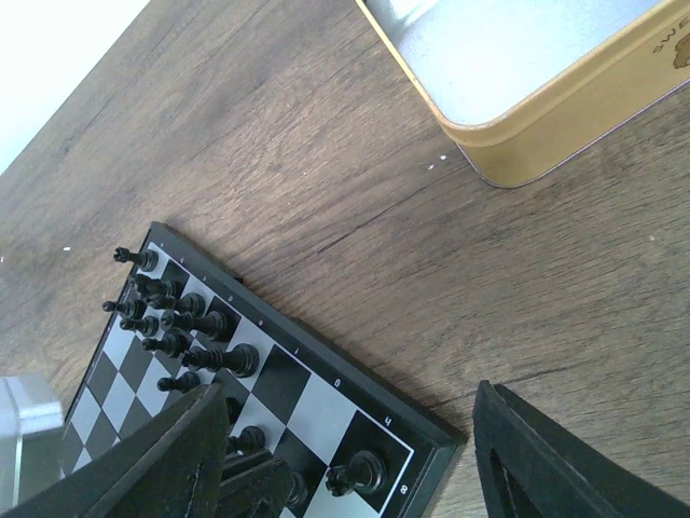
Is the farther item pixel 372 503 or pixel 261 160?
pixel 261 160

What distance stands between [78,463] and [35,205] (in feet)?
1.194

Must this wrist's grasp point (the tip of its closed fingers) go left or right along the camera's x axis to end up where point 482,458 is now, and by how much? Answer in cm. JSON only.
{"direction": "right", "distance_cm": 3.0}

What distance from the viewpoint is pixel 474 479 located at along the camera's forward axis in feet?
0.589

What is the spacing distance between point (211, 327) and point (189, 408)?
7.13 inches

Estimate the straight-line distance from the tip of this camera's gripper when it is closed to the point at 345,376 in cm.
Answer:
11.4

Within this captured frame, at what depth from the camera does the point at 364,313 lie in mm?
228

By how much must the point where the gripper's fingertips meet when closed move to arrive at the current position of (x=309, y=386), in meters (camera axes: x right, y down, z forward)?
(-0.019, 0.032, 0.122)

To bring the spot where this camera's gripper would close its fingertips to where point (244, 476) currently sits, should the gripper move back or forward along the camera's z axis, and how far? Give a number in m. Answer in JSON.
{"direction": "forward", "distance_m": 0.074}

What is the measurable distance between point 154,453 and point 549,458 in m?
0.062

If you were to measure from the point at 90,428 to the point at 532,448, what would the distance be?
1.157ft

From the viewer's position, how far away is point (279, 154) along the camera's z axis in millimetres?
295

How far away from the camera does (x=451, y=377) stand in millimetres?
195

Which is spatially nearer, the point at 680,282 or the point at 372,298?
the point at 680,282

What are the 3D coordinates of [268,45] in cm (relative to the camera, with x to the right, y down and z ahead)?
(-5.9, -16.9, 33.1)

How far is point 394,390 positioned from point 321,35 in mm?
246

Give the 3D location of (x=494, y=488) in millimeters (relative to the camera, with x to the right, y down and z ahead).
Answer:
(31, 47, 86)

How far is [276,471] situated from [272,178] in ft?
0.616

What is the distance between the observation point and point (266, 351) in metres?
0.238

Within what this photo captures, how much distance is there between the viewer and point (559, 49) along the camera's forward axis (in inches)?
7.92

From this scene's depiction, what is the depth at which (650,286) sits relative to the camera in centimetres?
16.0

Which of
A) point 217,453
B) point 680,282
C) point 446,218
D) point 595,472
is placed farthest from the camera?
point 446,218

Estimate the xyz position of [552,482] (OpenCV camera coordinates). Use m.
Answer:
(0.032, 0.035, 0.064)

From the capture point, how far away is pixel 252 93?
1.078 feet

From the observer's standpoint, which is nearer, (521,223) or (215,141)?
(521,223)

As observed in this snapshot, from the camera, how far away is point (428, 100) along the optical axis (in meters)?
0.166

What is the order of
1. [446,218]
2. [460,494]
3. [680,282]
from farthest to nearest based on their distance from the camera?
[446,218]
[460,494]
[680,282]
